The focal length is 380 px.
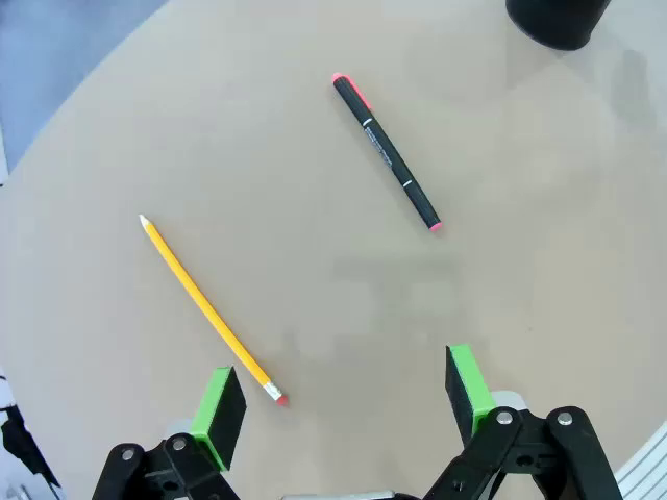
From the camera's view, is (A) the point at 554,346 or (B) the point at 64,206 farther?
(B) the point at 64,206

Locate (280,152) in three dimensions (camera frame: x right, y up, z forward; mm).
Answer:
(-40, 76, 269)

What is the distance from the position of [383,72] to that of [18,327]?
44.2 centimetres

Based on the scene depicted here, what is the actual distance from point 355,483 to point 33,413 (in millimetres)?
348

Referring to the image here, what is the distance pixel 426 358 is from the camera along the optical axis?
0.781ft

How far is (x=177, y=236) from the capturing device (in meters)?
0.276

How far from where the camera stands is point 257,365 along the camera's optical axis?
25.2 centimetres

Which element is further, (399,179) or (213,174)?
(213,174)

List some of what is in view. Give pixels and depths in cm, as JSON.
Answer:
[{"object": "yellow-orange pencil", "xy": [210, 308], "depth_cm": 26.0}, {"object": "red cap", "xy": [362, 97], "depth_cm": 26.4}]

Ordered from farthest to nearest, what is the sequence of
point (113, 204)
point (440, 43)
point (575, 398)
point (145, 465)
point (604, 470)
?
1. point (113, 204)
2. point (440, 43)
3. point (575, 398)
4. point (145, 465)
5. point (604, 470)

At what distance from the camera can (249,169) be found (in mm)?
272

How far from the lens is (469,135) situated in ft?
0.814

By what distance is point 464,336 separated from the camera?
0.772 ft

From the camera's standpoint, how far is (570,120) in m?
0.236

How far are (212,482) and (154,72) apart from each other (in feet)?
1.145

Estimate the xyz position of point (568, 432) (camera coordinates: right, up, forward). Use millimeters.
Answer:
(62, -47, 80)

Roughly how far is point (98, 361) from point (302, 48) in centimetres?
32.0

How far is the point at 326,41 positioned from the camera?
0.274 metres
